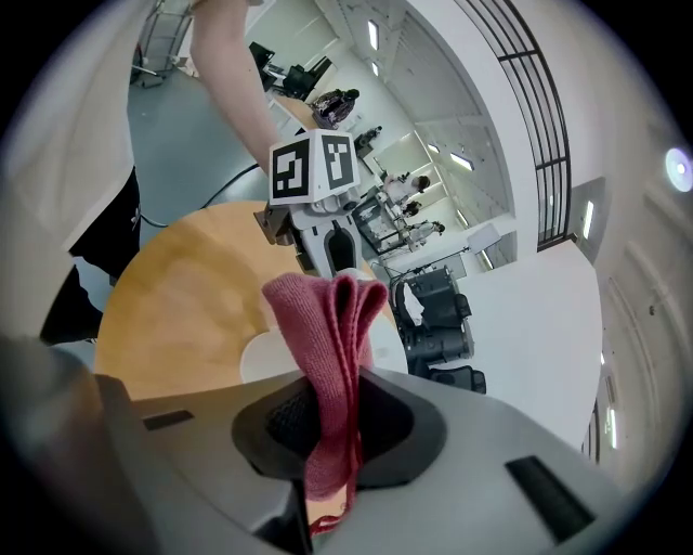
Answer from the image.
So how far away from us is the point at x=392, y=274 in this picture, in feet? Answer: Maybe 10.0 ft.
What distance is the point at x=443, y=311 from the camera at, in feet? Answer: Maybe 6.8 ft.
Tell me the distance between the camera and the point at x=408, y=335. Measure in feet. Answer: That's 7.3 ft.
